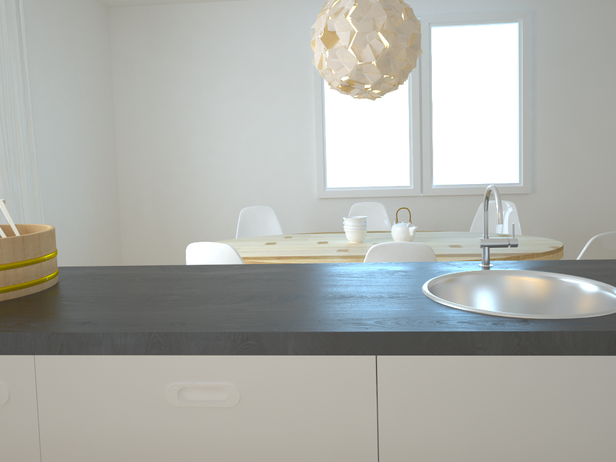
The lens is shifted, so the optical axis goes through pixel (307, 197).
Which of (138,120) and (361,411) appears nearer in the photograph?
(361,411)

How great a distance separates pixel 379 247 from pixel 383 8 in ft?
4.49

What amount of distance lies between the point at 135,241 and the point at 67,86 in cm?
158

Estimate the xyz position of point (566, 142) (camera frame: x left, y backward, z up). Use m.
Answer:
(-2.27, -4.68, 0.48)

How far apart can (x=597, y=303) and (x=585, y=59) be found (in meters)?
4.14

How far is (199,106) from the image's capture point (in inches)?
193

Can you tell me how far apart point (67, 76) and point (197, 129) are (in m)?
1.19

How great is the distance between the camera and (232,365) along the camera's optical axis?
911 millimetres

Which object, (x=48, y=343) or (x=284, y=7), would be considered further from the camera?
(x=284, y=7)

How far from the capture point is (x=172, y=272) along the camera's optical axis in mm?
1427

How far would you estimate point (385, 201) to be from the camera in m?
4.84

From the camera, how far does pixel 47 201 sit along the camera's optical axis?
3.86 metres

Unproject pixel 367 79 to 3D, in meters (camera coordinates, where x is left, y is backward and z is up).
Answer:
(-0.32, -2.90, 0.64)

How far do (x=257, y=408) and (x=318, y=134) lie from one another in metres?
4.00

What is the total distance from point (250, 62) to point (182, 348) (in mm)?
4215

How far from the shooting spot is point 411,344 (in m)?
0.88

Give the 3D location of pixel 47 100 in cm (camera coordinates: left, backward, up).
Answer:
(190, -389, 71)

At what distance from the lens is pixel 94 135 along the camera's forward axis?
459 cm

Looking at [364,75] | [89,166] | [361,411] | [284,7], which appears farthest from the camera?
[284,7]

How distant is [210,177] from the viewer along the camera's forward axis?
4953 millimetres

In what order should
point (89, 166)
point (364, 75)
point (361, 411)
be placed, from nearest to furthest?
point (361, 411) → point (364, 75) → point (89, 166)

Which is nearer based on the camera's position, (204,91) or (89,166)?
(89,166)

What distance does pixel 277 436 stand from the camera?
2.99 ft
